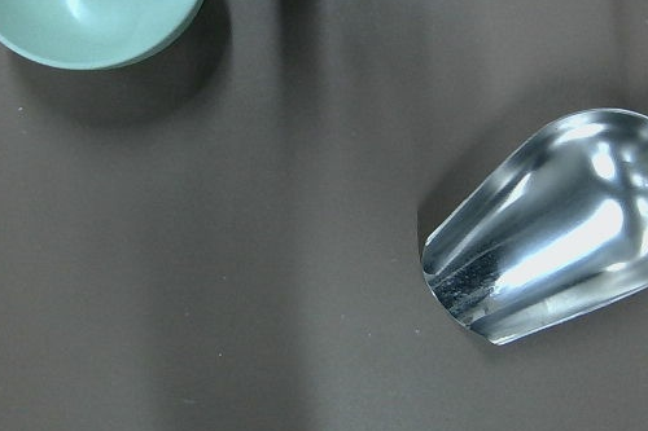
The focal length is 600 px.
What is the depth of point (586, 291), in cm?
32.1
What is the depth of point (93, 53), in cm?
33.7
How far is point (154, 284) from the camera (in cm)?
35.3
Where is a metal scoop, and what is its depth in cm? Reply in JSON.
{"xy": [591, 214], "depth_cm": 32.4}
